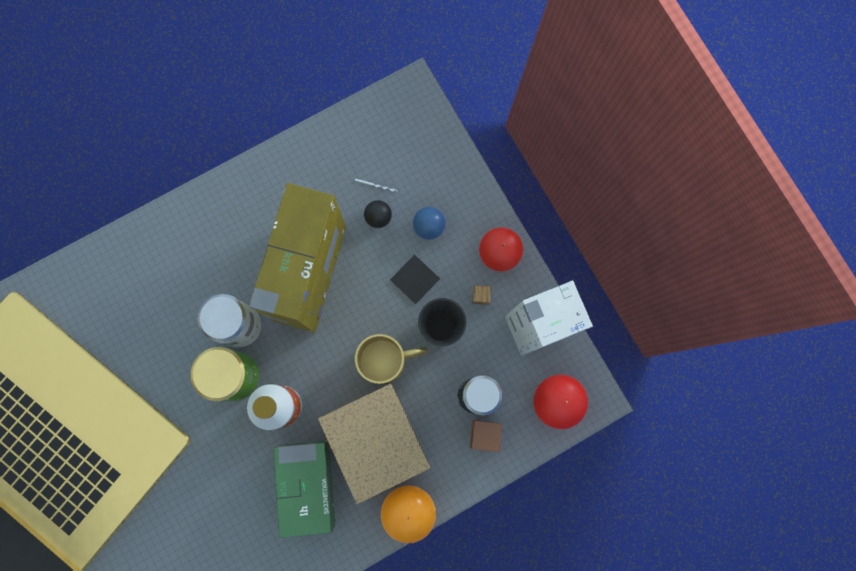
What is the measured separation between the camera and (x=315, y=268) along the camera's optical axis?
1.035m

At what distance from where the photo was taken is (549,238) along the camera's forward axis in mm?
1935

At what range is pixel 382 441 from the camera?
3.587ft

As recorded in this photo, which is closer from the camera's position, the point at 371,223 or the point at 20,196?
the point at 371,223

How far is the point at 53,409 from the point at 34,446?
0.189ft

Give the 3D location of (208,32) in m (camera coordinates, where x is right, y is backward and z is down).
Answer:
(-0.557, -1.993, -0.641)

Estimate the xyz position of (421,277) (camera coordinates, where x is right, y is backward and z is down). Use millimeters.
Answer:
(-10, -1208, -12)

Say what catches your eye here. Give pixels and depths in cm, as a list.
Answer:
- box (374, 443): 109.3 cm
- cup (442, 322): 120.0 cm

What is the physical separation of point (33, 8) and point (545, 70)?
1.342 m

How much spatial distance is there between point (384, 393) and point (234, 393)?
0.205 m

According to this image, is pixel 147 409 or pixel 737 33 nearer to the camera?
pixel 147 409

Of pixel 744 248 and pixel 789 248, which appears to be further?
pixel 744 248

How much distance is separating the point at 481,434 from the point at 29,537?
66.1cm

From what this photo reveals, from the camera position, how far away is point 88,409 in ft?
3.812

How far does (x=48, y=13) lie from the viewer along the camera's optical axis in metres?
1.991

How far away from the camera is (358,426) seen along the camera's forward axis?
109.5 cm

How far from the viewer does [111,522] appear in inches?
44.87

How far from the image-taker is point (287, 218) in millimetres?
1024
